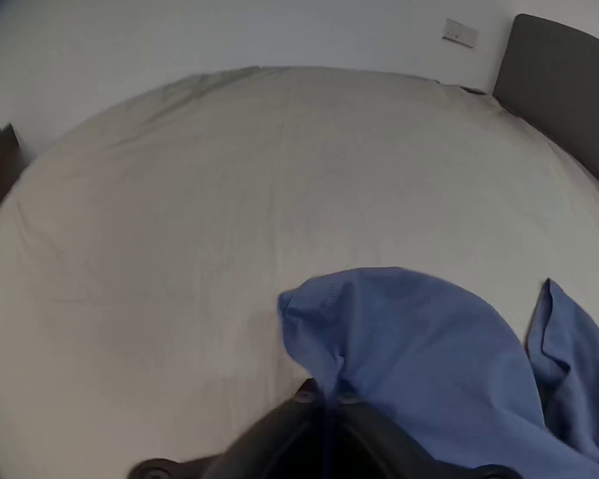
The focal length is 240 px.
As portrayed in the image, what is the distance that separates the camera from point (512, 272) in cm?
14.3

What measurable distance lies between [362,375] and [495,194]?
253mm

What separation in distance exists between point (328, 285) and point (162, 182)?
0.211m

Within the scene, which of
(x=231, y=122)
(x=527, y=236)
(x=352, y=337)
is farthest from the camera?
(x=231, y=122)

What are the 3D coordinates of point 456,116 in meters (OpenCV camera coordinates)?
(0.325, -0.282, 0.415)

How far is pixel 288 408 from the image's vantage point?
0.237ft

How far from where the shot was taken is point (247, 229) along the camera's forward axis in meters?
0.179

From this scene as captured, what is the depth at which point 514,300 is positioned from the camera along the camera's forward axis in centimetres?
12.6

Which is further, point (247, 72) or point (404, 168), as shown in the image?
point (247, 72)

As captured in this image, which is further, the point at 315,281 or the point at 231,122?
the point at 231,122

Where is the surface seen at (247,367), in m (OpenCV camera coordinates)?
(-0.028, 0.064, 0.112)

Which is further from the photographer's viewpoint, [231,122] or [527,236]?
[231,122]

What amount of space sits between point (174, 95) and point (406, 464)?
31.24 inches

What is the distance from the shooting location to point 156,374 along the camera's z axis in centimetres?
10.8

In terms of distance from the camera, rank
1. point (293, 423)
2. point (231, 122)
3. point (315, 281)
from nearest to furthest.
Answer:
point (293, 423), point (315, 281), point (231, 122)

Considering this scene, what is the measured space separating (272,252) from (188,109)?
432mm

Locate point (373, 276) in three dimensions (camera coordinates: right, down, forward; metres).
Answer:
(0.045, 0.022, 0.142)

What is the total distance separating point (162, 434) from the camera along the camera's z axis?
0.086 meters

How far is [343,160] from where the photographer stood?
0.244 metres

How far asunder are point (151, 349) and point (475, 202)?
297 mm

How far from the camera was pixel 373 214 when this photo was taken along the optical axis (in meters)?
0.187

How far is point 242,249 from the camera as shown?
0.166 m

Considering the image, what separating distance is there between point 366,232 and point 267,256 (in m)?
0.072
